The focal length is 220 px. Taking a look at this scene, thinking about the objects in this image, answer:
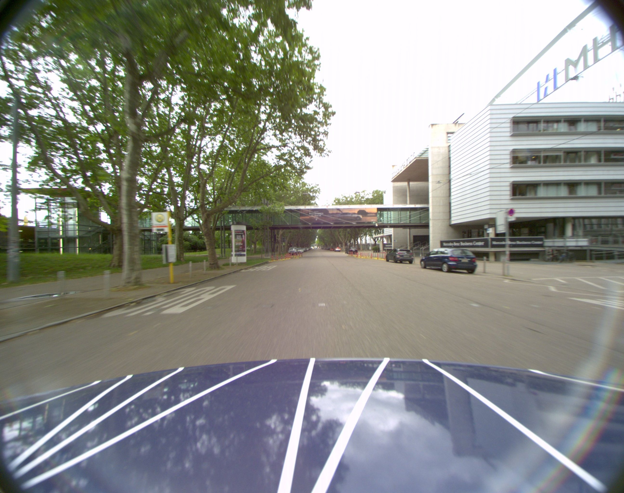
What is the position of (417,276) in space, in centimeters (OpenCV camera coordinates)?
(577, 152, 1215)

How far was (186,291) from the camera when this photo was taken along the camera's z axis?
934 centimetres

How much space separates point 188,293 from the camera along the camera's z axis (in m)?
8.96

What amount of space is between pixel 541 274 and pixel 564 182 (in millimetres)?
14177

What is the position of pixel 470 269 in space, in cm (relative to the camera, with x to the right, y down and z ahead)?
(936, 120, 1308)

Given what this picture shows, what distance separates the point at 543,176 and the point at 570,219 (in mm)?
5286

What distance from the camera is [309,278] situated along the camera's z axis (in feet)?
37.7

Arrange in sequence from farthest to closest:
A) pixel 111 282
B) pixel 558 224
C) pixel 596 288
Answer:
pixel 558 224 → pixel 111 282 → pixel 596 288

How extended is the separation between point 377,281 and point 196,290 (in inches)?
316

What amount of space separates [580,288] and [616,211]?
20909 millimetres

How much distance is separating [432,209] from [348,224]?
1137cm

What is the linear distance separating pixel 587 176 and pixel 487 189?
8.84 m

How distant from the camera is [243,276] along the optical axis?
13815mm

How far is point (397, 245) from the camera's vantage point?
4288cm

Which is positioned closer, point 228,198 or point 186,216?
point 228,198

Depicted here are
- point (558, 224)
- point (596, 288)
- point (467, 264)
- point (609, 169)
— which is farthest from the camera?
point (558, 224)

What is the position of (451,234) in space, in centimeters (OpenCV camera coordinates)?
(1791, -193, 2846)

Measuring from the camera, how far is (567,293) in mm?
8276

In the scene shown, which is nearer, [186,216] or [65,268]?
[65,268]

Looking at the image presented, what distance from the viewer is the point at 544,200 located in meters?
20.2

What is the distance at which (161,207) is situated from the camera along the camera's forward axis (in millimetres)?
26956

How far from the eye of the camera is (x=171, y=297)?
830cm

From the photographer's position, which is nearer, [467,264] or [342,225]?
[467,264]
